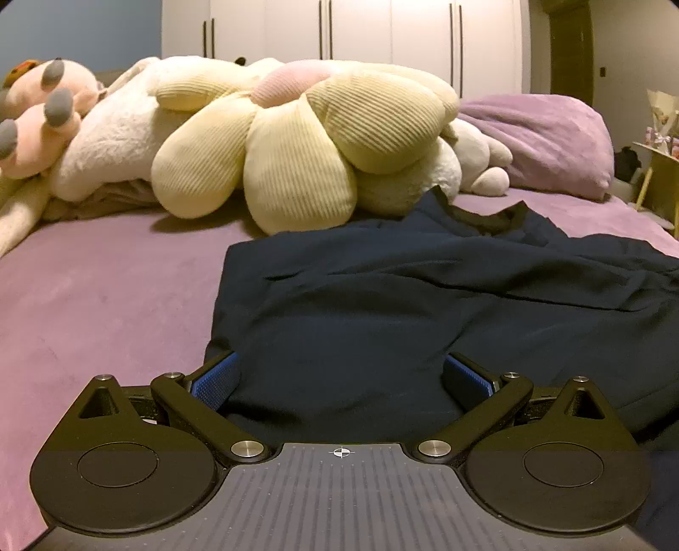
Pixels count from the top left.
Prompt: Report the depth value at point (532,120). Measure in inches. Roughly is fine. Number only.
Response: 21

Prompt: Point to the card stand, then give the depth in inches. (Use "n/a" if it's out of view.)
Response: n/a

Prompt: Find the purple bed. Give the pixel, then the depth in inches. (Use "n/a" if it's out of view.)
Response: (106,296), 11 inches

Prompt: Estimate the distance that separates point (500,92) and point (108,310). Measure in inches. Roughly is fine. Number only.
Response: 84

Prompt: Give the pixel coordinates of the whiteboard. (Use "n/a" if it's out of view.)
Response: n/a

